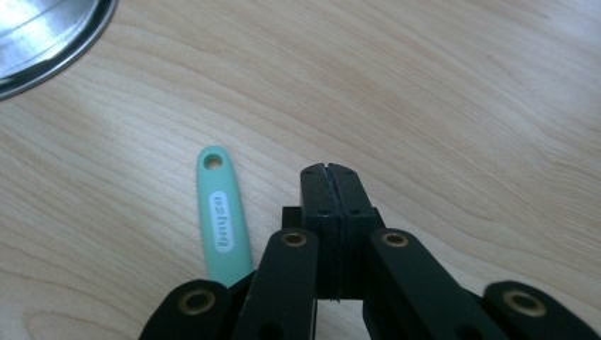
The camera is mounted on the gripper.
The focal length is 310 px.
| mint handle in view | true |
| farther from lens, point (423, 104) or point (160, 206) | point (423, 104) |
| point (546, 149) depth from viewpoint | 15.8 cm |
